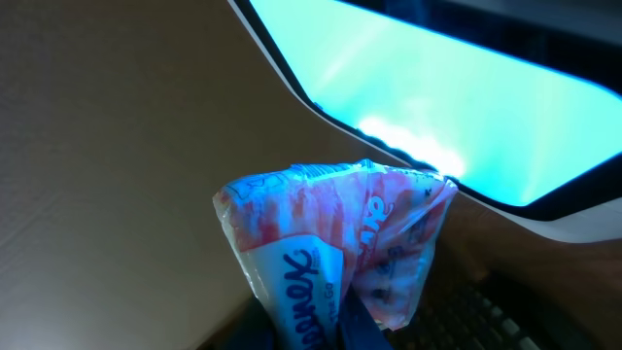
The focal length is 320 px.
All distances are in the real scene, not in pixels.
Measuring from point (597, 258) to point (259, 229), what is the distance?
248 mm

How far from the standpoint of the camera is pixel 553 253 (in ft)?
0.850

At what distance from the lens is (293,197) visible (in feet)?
0.236

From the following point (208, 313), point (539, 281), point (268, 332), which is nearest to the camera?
point (268, 332)

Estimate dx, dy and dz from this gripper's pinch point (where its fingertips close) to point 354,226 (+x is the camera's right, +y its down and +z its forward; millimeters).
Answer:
(12, -22, -15)

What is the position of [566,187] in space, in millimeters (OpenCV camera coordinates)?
(52, 3, 62)

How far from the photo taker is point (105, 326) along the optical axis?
45.4cm

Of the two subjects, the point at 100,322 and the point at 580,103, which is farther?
the point at 100,322

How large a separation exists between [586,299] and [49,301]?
2.001 feet

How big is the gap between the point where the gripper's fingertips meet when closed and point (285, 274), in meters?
0.030

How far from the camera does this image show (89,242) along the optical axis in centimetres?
41.3

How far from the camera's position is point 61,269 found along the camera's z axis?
1.359ft

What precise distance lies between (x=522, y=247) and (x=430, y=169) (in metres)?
0.287

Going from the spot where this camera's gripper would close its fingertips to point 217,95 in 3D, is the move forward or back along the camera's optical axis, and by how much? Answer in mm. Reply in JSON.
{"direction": "forward", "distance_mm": 297}

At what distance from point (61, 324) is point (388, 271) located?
534 mm

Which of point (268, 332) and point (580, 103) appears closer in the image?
point (580, 103)

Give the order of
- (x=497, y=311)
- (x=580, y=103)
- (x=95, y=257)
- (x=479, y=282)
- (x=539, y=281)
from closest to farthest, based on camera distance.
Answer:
1. (x=580, y=103)
2. (x=539, y=281)
3. (x=497, y=311)
4. (x=95, y=257)
5. (x=479, y=282)

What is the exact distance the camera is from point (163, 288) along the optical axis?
1.544 feet

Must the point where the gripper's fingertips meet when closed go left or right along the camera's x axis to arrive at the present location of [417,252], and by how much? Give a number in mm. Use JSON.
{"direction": "right", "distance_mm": 33}

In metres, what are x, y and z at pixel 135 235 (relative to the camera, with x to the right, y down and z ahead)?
(-0.234, 0.084, 0.424)

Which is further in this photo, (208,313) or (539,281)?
(208,313)

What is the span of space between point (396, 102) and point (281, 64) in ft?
0.132

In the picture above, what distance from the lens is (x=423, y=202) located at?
0.092m

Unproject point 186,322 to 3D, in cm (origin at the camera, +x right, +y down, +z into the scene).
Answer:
(-21.0, 25.6, 54.0)

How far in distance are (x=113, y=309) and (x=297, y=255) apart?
50.5 cm

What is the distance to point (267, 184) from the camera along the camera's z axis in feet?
0.239

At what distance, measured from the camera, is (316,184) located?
0.075 metres
